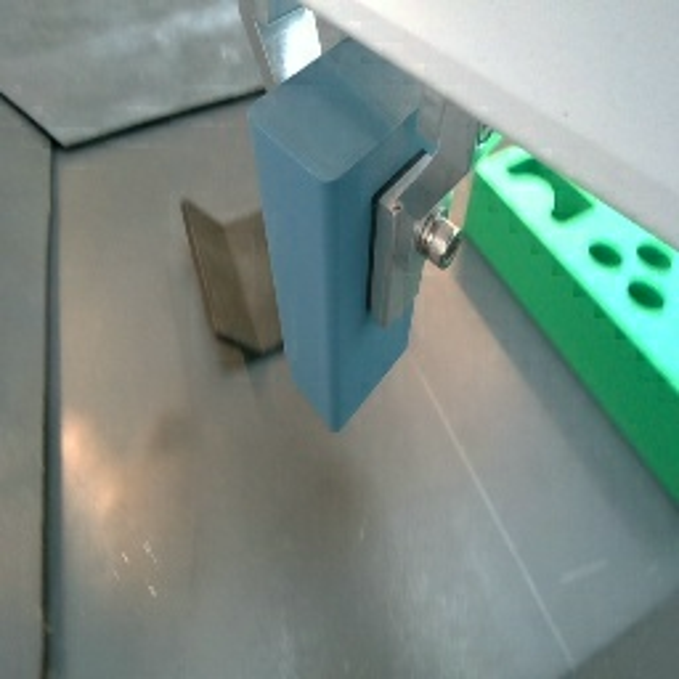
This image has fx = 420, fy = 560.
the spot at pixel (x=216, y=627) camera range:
22 centimetres
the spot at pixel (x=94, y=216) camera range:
40 centimetres
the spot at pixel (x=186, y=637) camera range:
22 centimetres
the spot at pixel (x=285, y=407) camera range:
29 centimetres
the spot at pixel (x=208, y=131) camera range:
46 centimetres
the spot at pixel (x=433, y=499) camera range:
25 centimetres
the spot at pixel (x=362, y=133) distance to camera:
10 centimetres
